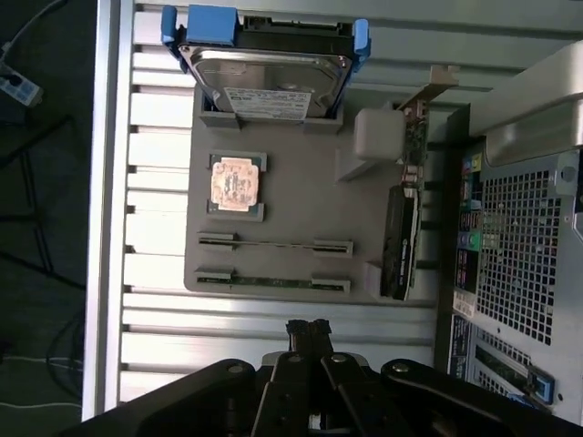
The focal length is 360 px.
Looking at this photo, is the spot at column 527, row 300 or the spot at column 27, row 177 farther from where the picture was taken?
The spot at column 27, row 177
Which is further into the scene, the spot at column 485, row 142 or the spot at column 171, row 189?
The spot at column 171, row 189
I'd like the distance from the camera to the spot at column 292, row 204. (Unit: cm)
Around 34.8 cm
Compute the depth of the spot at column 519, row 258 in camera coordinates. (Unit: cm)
Around 25.3 cm
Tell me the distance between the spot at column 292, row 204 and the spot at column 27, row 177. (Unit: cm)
Around 115.3 cm
